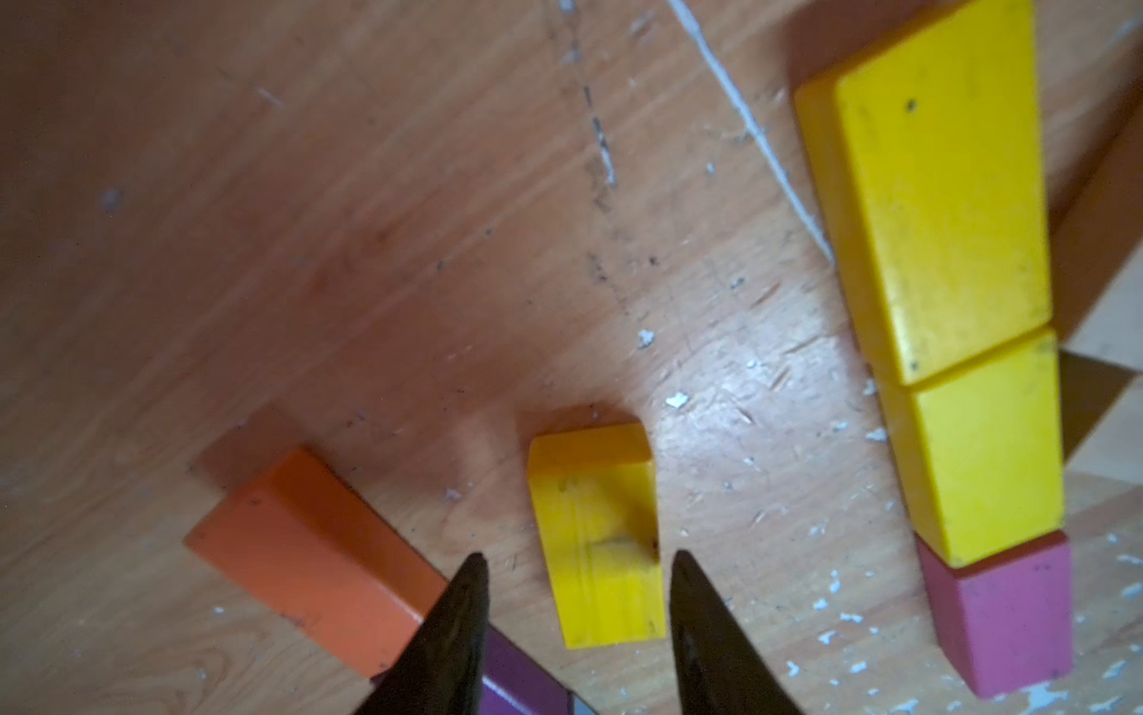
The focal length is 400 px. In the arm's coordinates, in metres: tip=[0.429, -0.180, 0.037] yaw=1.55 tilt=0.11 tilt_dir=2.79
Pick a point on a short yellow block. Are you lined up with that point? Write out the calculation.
Short yellow block: pixel (596, 538)
Going straight down, the gripper lands at: (578, 561)
Error right in the picture ≈ 0.004 m
Error up in the picture ≈ 0.007 m
Picture right, in the arm's axes = (cos(yaw), sin(yaw)) = (cos(1.55), sin(1.55)) = (0.021, 1.000)
Picture up, in the arm's axes = (-sin(yaw), cos(yaw)) = (-1.000, 0.021)
Move = error right * picture right + error up * picture up = 0.004 * (0.021, 1.000) + 0.007 * (-1.000, 0.021) = (-0.007, 0.004) m
Target = tip + move = (0.429, -0.180) + (-0.007, 0.004) = (0.422, -0.176) m
Distance to move = sqrt((-0.007)^2 + 0.004^2) = 0.008 m
Lined up (within 0.02 m)? 0.008 < 0.02, so yes
